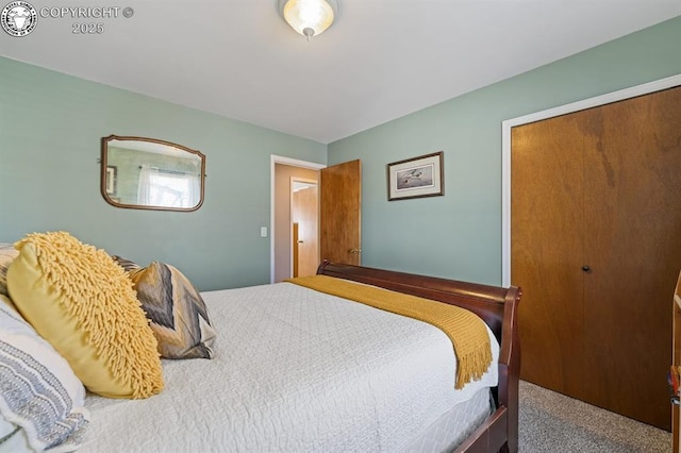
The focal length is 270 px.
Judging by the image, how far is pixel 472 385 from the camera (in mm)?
1110

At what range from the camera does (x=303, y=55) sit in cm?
192

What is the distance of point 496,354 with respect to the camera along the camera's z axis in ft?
4.00

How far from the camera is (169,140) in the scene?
2.61m

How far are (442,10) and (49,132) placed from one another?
9.67 ft

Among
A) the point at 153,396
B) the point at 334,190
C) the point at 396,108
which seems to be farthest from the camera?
the point at 334,190

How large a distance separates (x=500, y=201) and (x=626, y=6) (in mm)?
1288

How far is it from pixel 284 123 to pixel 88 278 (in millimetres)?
2825

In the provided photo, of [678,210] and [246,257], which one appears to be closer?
[678,210]

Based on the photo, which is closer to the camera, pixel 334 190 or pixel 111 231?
pixel 111 231

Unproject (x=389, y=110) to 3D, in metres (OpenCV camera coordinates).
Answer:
(0.53, -1.24, 2.82)

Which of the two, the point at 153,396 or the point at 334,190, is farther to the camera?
the point at 334,190

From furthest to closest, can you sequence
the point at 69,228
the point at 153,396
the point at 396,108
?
the point at 396,108 → the point at 69,228 → the point at 153,396

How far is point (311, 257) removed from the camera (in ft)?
16.1

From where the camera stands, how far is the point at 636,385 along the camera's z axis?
5.43 feet

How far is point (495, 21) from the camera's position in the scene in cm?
160

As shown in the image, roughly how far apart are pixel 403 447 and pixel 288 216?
12.9ft

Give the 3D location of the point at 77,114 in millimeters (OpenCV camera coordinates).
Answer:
(-2154, -918, 2174)

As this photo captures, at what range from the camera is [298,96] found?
8.21 ft

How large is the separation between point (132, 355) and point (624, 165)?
266cm

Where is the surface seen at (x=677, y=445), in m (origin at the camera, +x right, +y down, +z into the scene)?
(1.32, 0.86, 1.04)

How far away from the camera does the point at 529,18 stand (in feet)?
5.17

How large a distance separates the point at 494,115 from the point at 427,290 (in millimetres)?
1693
